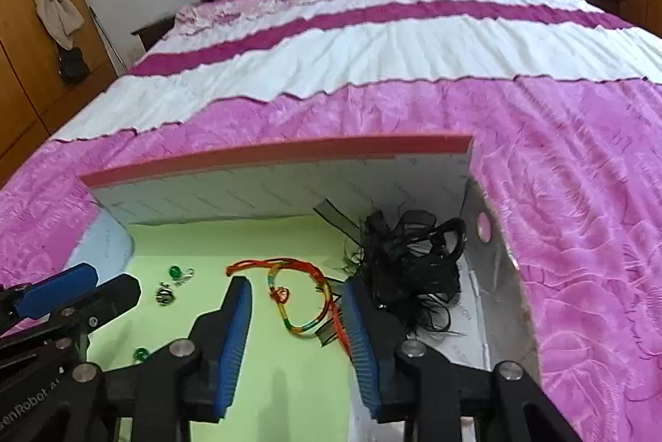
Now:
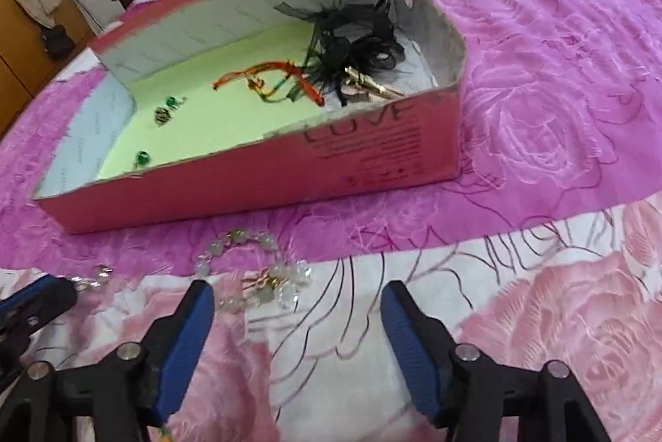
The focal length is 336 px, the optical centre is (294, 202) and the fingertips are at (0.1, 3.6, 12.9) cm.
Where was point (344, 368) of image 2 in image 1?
out of view
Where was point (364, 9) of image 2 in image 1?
[427, 233]
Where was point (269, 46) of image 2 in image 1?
[296, 233]
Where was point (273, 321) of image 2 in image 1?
out of view
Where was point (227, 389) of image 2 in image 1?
out of view
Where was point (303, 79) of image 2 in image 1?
[334, 307]
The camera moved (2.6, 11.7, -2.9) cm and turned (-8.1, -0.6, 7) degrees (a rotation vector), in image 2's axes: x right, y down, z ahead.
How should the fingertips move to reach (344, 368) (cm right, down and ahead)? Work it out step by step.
Same point in image 1: out of view, so can't triangulate
Depth ≈ 11.3 cm
Right of the camera ≈ 1.9 cm
Down from the camera ≈ 6.2 cm
Offset = (right, down, depth) - fingertips = (1.9, 6.2, 11.3) - (0.1, 3.6, 12.9) = (1.8, 2.6, -1.6) cm
Would the fingertips close on that exact spot? no
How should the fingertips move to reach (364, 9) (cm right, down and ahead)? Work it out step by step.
Same point in image 1: (427, 233)
Lens distortion: too large to triangulate
Depth ≈ 19.3 cm
Right of the camera ≈ 4.7 cm
Down from the camera ≈ -12.9 cm
Offset = (right, down, depth) - fingertips = (4.7, -12.9, 19.3) - (0.1, 3.6, 12.9) = (4.6, -16.5, 6.4) cm
Would the fingertips close on that exact spot? no
